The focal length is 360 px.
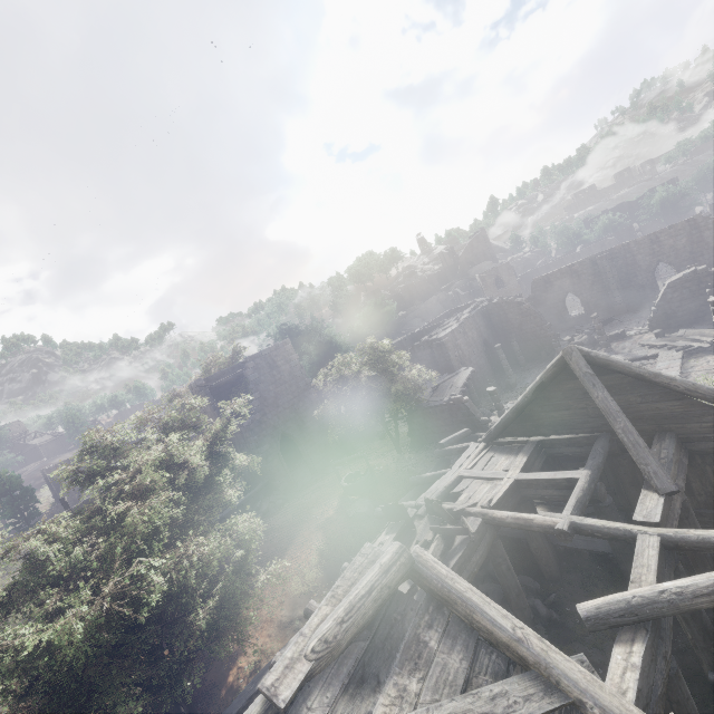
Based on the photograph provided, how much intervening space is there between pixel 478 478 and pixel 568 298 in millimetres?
66269

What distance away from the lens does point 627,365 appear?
1062cm

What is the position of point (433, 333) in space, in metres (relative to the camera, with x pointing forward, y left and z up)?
(40.75, -8.72, 2.74)

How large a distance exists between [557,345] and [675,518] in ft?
85.2

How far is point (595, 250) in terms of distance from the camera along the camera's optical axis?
229 feet

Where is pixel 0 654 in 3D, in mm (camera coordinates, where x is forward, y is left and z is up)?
(7238, 7227, -6028)

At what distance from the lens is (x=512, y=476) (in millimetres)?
11805

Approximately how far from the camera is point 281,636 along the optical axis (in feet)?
40.9

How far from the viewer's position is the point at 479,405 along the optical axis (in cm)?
2689

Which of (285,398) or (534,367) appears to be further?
(534,367)

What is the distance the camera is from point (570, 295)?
66812 mm

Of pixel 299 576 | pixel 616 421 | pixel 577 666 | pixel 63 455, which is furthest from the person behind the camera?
pixel 63 455

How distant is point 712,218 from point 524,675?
4341 cm

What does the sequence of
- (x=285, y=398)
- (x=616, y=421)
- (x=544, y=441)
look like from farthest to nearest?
(x=285, y=398) > (x=544, y=441) > (x=616, y=421)

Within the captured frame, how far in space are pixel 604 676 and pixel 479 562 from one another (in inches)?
162

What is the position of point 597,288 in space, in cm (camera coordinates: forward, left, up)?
(3888, -2618, 747)

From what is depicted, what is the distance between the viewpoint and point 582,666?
4430 millimetres

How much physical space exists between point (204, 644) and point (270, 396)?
55.2ft

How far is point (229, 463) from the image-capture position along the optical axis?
55.6 ft

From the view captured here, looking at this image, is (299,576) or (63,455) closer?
(299,576)

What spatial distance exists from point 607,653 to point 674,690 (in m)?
4.56

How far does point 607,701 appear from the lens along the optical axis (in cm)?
399

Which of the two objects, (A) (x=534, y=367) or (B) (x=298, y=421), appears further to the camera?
(A) (x=534, y=367)
